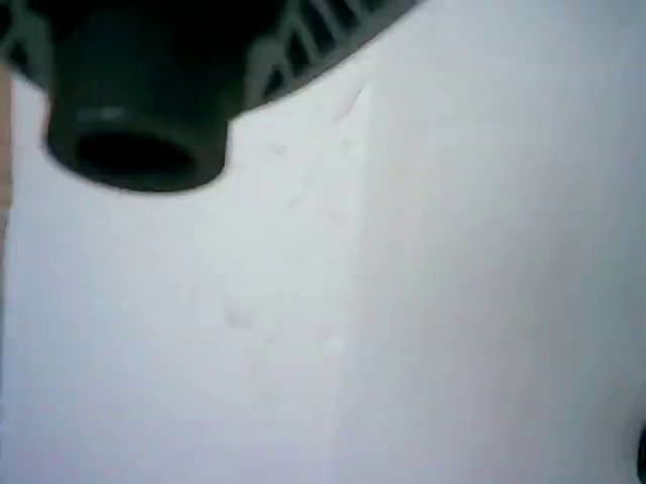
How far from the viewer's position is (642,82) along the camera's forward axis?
0.476 ft

